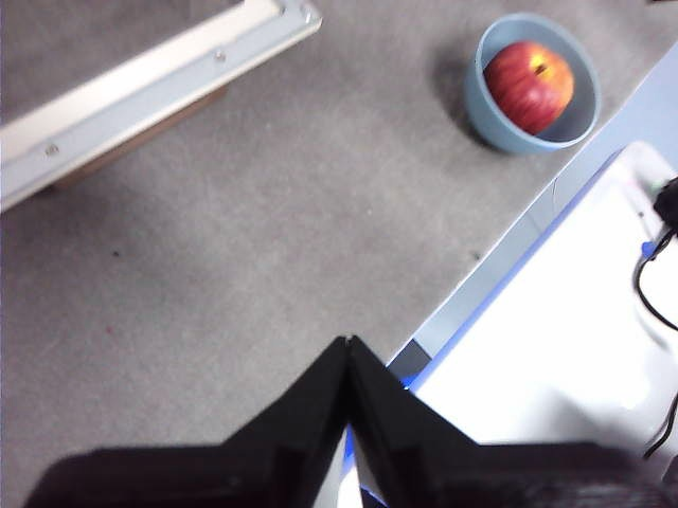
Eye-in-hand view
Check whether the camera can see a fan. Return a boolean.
false

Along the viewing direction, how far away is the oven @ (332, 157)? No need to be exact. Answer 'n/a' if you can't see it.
n/a

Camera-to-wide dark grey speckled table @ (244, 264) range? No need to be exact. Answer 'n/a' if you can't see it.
0.34 m

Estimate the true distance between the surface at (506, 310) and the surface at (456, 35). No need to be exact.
0.26 m

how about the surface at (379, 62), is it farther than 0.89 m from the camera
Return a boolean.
false

